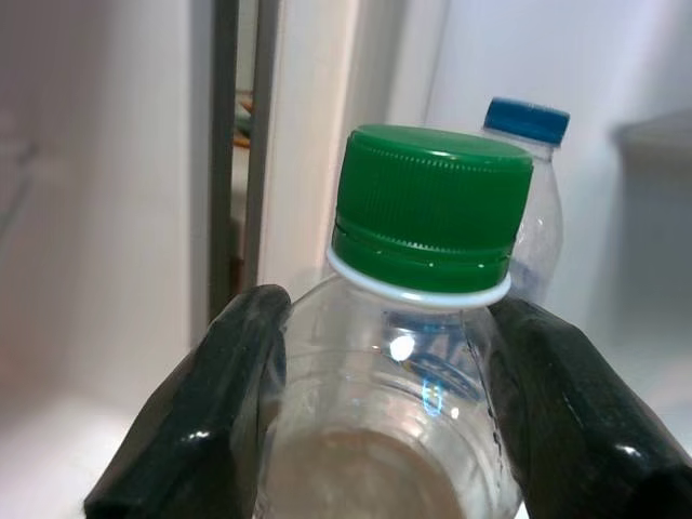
The green-capped bottle located at <427, 281> is at a depth of 2.8 inches.
The real-world distance between the spot at <394, 216> and the green-capped bottle located at <427, 281> is approximately 0.5 inches.
The depth of the spot at <394, 216> is 2.6 inches.
The spot at <226, 380> lies at a distance from the spot at <403, 239> of about 1.3 inches.
The spot at <464, 186> sits 2.4 inches from the camera.
Measured from the camera, the spot at <403, 239> is 2.6 inches away.
